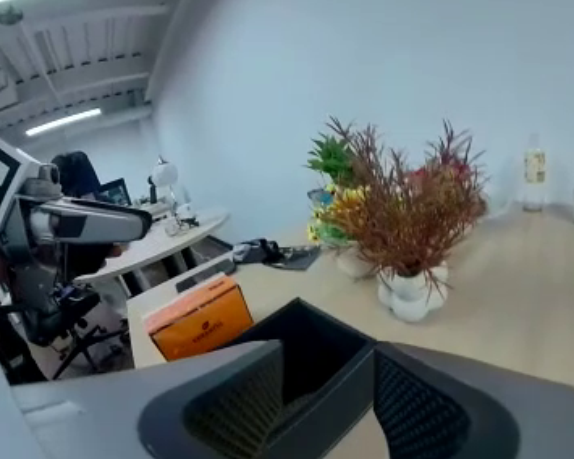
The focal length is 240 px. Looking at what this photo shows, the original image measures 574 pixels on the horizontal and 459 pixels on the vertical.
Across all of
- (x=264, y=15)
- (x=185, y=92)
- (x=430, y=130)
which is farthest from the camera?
(x=185, y=92)

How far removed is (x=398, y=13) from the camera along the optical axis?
638 millimetres

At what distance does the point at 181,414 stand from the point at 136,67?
401.2 cm

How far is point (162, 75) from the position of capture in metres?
2.636

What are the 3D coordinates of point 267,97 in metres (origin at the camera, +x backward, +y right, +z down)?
(-1.375, -0.137, -0.787)

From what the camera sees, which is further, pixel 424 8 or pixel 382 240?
pixel 424 8

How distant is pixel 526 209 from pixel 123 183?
4.884 m

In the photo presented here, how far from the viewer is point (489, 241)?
1.400 feet

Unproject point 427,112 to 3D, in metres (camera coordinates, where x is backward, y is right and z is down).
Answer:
(-0.726, 0.490, -0.427)

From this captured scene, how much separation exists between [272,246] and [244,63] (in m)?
1.355

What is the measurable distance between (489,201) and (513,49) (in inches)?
19.32

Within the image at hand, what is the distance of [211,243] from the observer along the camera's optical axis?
10.887 feet

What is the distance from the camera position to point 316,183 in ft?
4.428

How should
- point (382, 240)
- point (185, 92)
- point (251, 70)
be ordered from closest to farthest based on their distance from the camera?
point (382, 240), point (251, 70), point (185, 92)

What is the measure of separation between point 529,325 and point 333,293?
328 millimetres

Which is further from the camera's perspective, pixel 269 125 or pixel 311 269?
pixel 269 125

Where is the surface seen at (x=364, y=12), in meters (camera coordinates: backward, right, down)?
(-0.727, 0.264, -0.856)

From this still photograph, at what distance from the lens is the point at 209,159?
2.343 metres

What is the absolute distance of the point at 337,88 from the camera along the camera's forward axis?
0.986 metres

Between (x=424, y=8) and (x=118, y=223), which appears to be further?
(x=424, y=8)

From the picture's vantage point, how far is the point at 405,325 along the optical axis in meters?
0.317

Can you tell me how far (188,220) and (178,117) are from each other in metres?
1.981

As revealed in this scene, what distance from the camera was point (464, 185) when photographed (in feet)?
0.724
